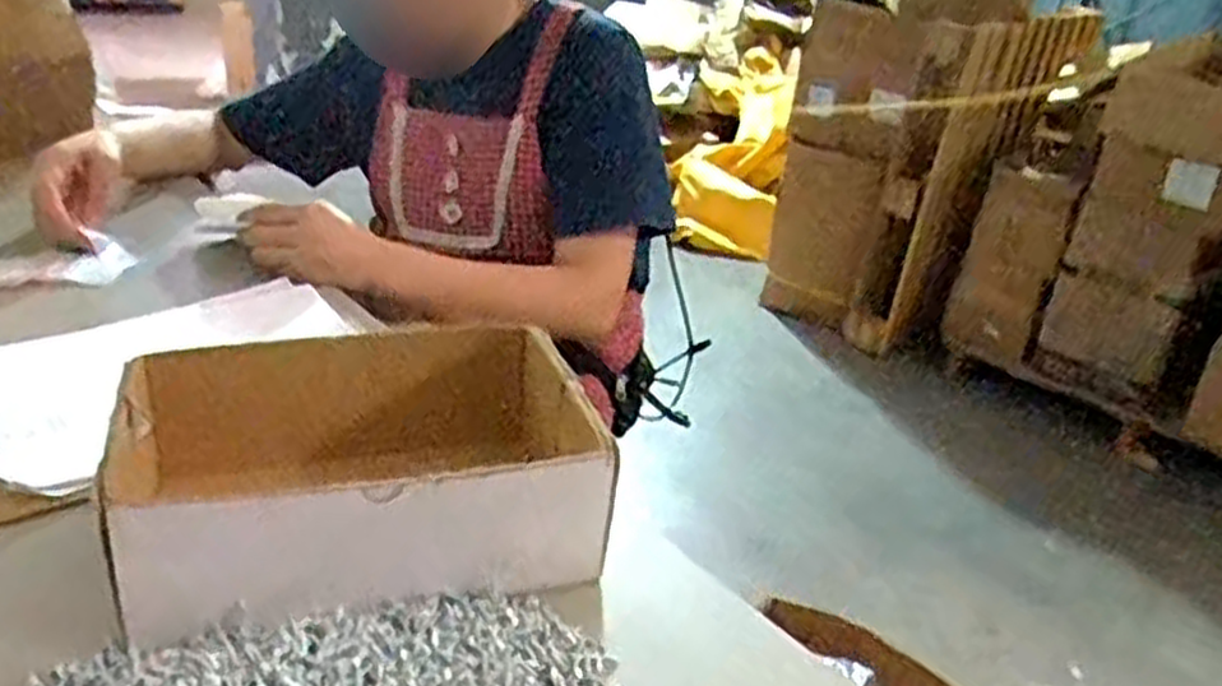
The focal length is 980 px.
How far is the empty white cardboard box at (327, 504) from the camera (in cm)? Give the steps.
Endpoints: (101, 520), (618, 448)
Real size ~ 30.7 cm
Apparent size = sqrt((618 - 101)**2 + (520 - 448)**2) = 522 px
Distance = focal length * real size / apparent size = 980 * 30.7 / 522 = 57.6 cm
